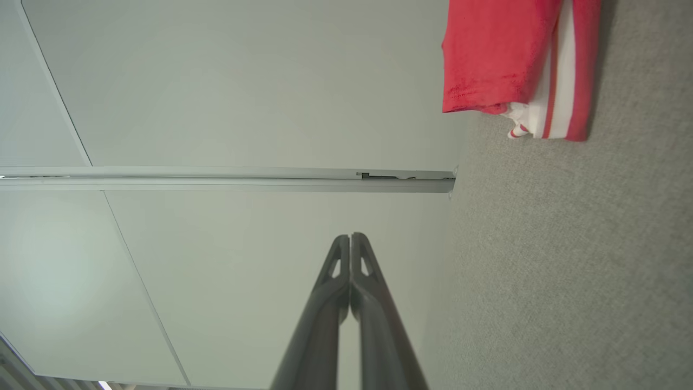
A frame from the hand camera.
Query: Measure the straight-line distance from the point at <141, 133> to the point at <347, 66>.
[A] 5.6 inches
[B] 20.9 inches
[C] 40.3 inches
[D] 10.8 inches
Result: B
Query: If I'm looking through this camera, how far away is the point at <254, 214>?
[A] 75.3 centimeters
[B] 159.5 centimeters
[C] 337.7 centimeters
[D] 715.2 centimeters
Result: A
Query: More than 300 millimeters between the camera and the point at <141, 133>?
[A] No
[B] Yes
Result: B
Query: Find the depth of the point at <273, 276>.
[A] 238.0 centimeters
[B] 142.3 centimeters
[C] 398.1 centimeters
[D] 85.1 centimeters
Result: D
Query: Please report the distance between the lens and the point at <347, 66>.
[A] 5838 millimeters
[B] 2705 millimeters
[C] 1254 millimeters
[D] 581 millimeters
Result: D
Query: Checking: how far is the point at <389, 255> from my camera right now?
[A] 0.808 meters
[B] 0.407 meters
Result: A
